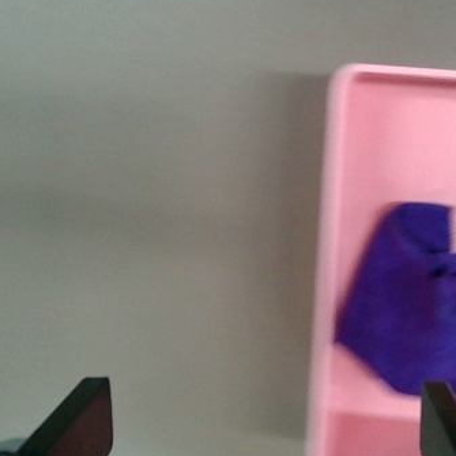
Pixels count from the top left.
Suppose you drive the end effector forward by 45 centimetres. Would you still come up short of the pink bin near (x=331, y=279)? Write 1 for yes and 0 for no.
0
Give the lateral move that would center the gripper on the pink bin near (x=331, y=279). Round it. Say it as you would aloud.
right by three centimetres
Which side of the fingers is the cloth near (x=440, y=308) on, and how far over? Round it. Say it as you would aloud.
right by eleven centimetres
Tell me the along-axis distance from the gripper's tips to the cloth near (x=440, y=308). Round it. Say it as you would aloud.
twenty-two centimetres
